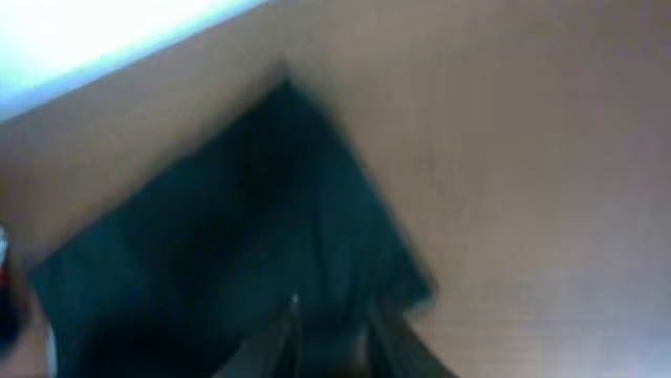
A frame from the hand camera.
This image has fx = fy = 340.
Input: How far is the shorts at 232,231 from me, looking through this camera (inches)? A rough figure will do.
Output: 15 inches
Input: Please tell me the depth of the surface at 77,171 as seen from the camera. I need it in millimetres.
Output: 546 millimetres
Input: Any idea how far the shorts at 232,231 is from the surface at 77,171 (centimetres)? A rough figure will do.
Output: 35 centimetres
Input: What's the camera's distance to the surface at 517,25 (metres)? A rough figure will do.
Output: 0.30 metres
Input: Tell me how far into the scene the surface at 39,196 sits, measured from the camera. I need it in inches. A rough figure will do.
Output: 23 inches
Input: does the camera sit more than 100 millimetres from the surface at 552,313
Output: yes
